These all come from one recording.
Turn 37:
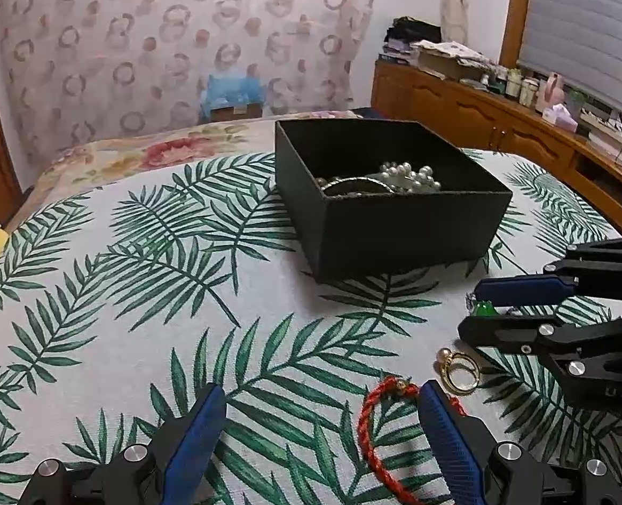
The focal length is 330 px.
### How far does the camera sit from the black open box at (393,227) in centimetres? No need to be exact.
about 17 cm

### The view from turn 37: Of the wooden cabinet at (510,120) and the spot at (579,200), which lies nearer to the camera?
the spot at (579,200)

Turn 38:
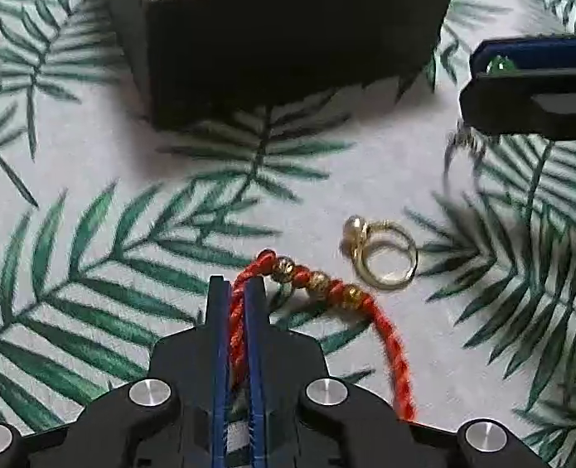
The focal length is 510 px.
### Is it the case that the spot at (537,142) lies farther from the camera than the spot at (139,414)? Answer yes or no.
yes

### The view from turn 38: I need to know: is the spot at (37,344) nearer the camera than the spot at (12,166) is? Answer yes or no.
yes

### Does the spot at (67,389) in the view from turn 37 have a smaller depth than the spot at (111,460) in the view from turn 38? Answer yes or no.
no

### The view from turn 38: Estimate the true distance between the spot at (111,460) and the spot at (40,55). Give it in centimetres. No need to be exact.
about 19 cm

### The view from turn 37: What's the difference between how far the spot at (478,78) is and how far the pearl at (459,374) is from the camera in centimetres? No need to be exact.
about 132 cm

